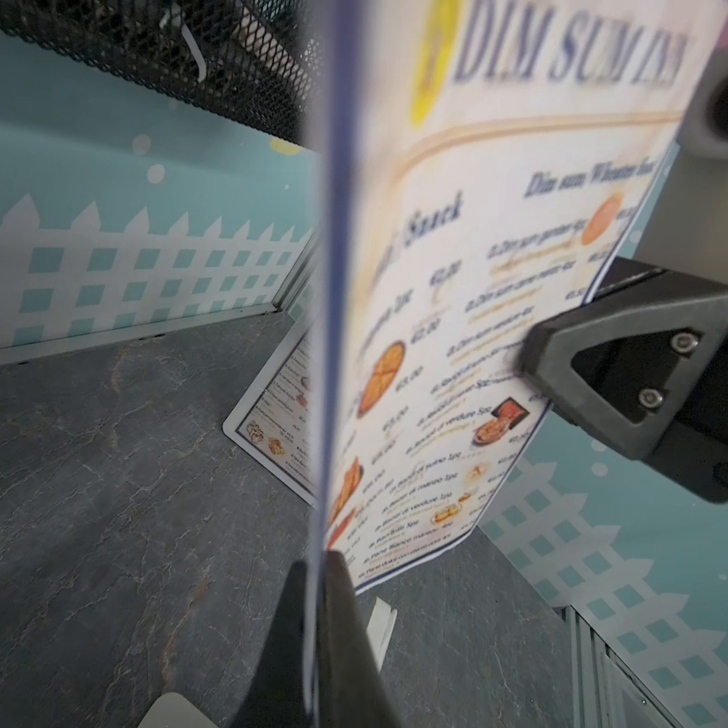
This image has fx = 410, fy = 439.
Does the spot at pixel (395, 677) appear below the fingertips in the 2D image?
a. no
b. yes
b
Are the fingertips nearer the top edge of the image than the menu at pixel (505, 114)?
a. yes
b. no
b
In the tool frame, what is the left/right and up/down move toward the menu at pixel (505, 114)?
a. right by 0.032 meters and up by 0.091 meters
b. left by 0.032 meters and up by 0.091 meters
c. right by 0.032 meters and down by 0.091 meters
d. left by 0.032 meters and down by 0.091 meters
a
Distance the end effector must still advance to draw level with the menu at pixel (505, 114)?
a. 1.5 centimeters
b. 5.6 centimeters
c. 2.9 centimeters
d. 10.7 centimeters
a
